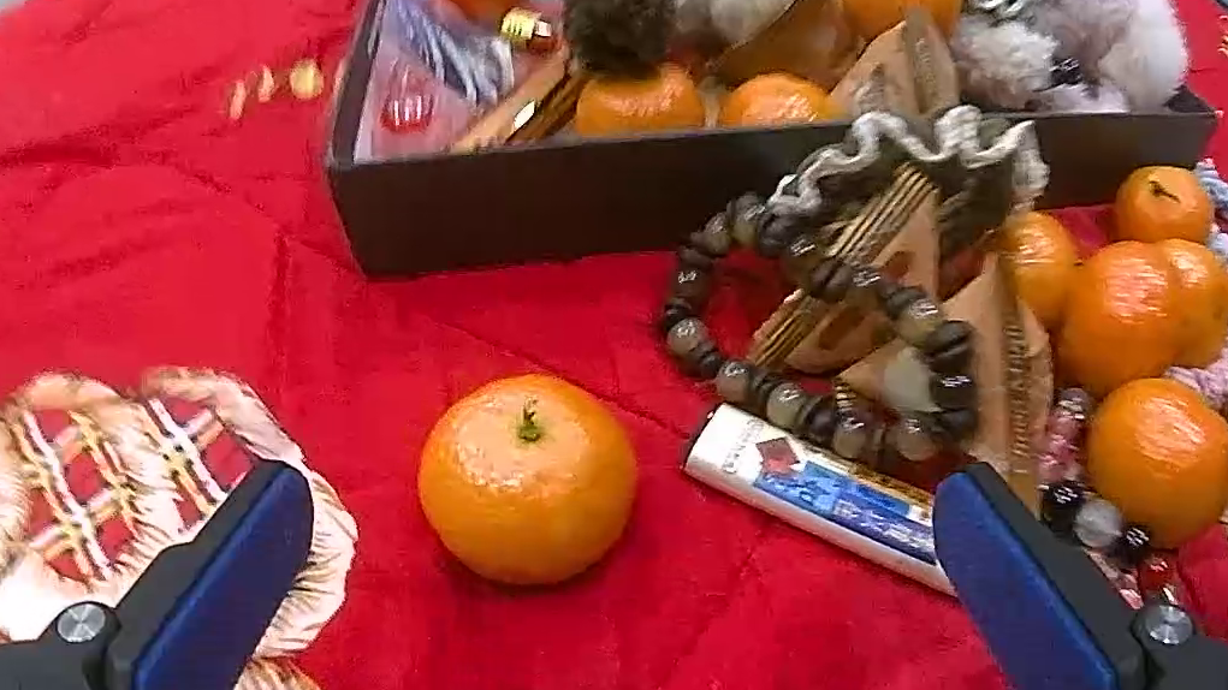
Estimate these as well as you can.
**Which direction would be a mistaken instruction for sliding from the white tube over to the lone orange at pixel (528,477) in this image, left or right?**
Right.

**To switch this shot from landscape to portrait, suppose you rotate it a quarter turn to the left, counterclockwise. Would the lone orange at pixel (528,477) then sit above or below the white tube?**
Below.

